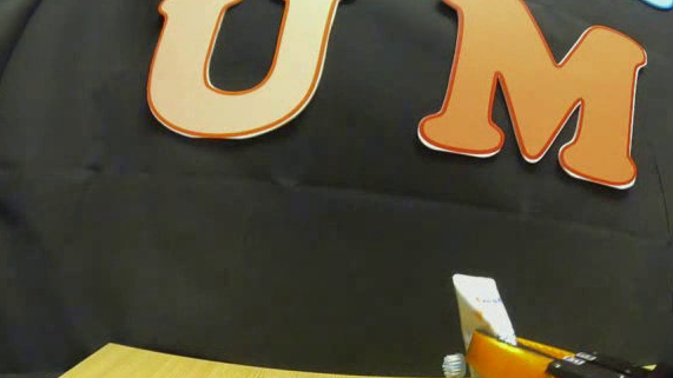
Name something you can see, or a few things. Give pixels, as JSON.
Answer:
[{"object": "white toothpaste tube", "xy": [483, 306]}]

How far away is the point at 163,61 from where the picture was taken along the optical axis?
1.676 feet

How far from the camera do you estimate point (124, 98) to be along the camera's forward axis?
0.517 m

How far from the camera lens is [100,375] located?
1.410 feet

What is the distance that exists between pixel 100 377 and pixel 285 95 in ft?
1.769

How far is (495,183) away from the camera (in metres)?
0.517

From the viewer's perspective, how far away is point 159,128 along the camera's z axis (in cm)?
52.3

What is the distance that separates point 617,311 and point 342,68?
2.216 ft

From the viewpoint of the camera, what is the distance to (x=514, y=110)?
0.505 m

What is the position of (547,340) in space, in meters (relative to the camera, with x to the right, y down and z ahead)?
(0.371, 0.289, 0.535)

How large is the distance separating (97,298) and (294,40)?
1.876 feet

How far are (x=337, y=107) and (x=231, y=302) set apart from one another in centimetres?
36.2

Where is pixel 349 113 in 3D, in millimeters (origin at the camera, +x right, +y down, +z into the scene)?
(16, -120, 515)

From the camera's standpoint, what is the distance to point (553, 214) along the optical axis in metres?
0.518

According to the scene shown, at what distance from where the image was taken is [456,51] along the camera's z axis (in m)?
0.499
